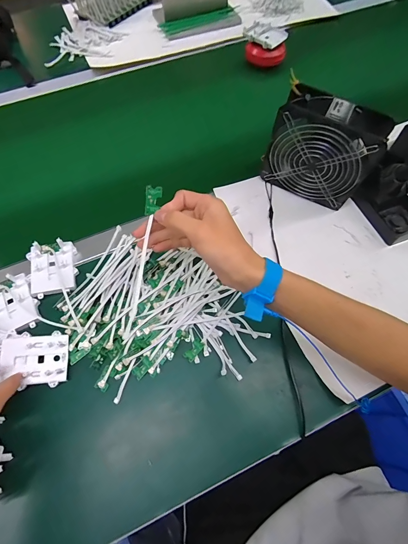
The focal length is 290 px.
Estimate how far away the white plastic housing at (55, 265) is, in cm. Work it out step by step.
Edges: (57, 239), (57, 293)
True span: about 8.2 cm
Span in pixels = 293 - 239 = 54 px
Depth = focal length * true span / span in pixels = 290 * 8.2 / 54 = 44.0 cm
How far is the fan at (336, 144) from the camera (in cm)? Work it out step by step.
Edges: (276, 115), (384, 155)
True span: about 18.3 cm
Span in pixels = sqrt((384 - 276)^2 + (155 - 115)^2) = 115 px
Depth = focal length * true span / span in pixels = 290 * 18.3 / 115 = 46.1 cm
